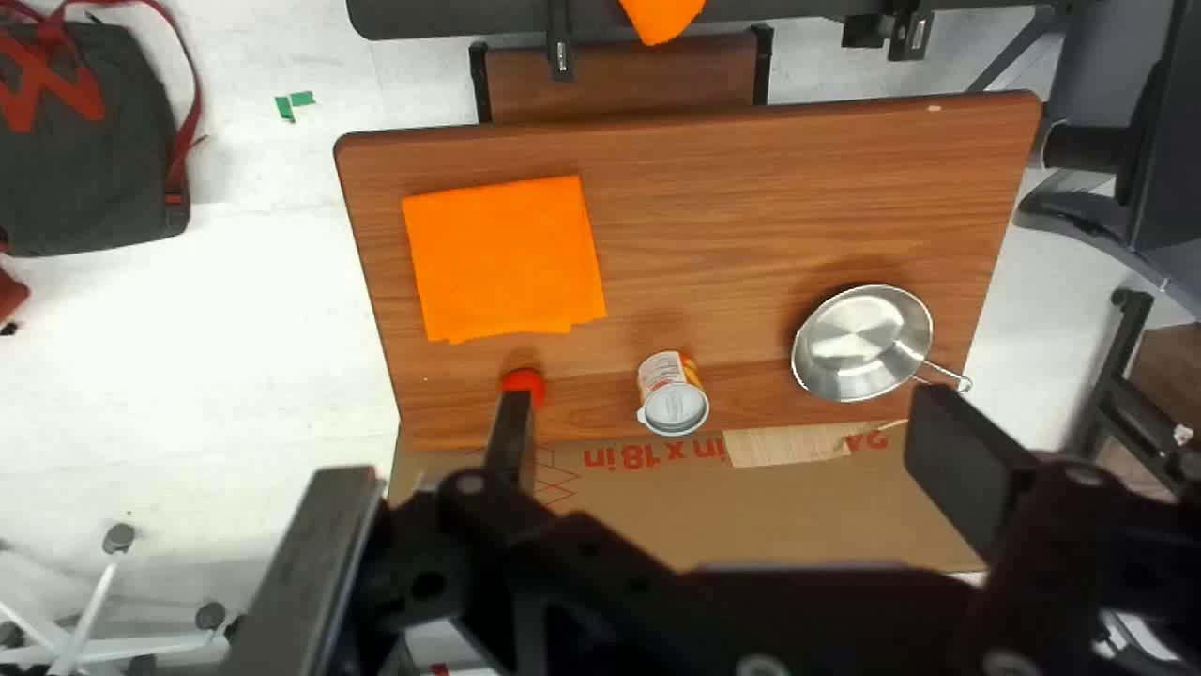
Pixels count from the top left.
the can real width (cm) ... 6.2
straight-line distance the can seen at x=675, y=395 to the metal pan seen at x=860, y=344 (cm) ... 19.0
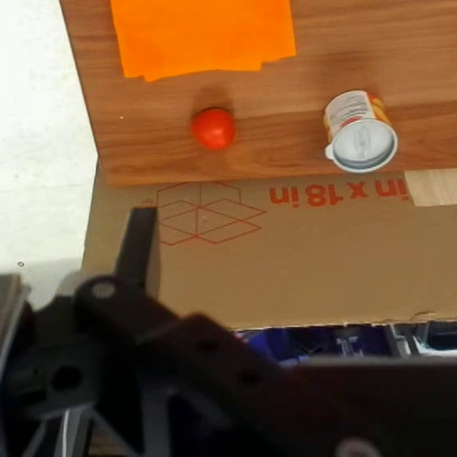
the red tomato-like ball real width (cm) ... 4.6
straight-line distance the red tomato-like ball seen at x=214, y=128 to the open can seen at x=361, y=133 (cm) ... 14.6
